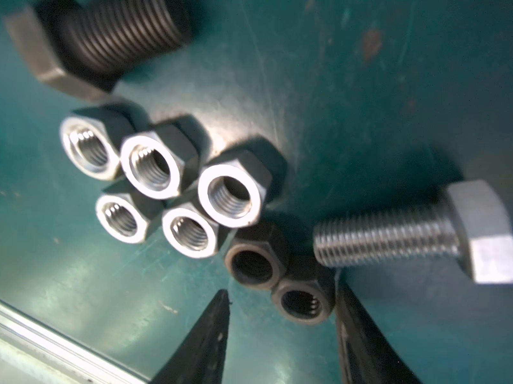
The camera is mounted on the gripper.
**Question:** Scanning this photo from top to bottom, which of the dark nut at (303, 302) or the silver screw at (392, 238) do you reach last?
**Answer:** The dark nut.

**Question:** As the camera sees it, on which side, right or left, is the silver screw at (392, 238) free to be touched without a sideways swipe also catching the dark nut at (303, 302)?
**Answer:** Right.

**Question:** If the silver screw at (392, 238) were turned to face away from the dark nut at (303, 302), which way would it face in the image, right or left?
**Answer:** Right.

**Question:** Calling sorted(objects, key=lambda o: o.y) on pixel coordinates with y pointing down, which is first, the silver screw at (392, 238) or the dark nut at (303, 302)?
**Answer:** The silver screw.

